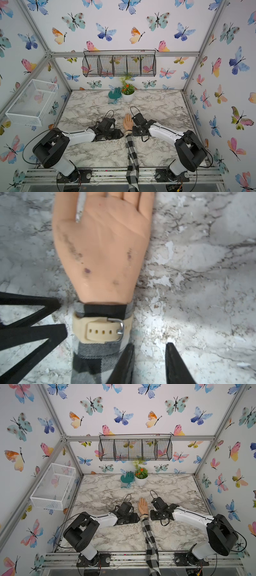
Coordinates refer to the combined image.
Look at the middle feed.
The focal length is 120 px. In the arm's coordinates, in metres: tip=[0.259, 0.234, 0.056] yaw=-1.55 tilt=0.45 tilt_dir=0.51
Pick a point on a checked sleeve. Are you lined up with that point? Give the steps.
Checked sleeve: at (101, 349)
Where the gripper would land: (156, 324)
Gap right in the picture ≈ -0.043 m
Gap up in the picture ≈ -0.007 m
Picture right, in the arm's axes = (cos(yaw), sin(yaw)) = (cos(-1.55), sin(-1.55)) = (0.021, -1.000)
Picture up, in the arm's axes = (-sin(yaw), cos(yaw)) = (1.000, 0.021)
Move = gap right * picture right + gap up * picture up = -0.043 * (0.021, -1.000) + (-0.007) * (1.000, 0.021) = (-0.008, 0.043) m
Target = tip + move = (0.259, 0.234) + (-0.008, 0.043) = (0.251, 0.277) m
Length of the move = sqrt((-0.008)^2 + 0.043^2) = 0.044 m
Lined up (within 0.02 m)? 0.044 >= 0.02, so no
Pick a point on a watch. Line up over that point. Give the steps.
Watch: at (102, 330)
Where the gripper would land: (156, 324)
Gap right in the picture ≈ -0.041 m
Gap up in the picture ≈ 0.009 m, ignoring height (the point only appears below the landing spot because of the viewpoint)
Picture right, in the arm's axes = (cos(yaw), sin(yaw)) = (cos(-1.55), sin(-1.55)) = (0.021, -1.000)
Picture up, in the arm's axes = (-sin(yaw), cos(yaw)) = (1.000, 0.021)
Move = gap right * picture right + gap up * picture up = -0.041 * (0.021, -1.000) + 0.009 * (1.000, 0.021) = (0.008, 0.041) m
Target = tip + move = (0.259, 0.234) + (0.008, 0.041) = (0.267, 0.275) m
Length of the move = sqrt(0.008^2 + 0.041^2) = 0.042 m
Already lined up (within 0.02 m)? 0.042 >= 0.02, so no
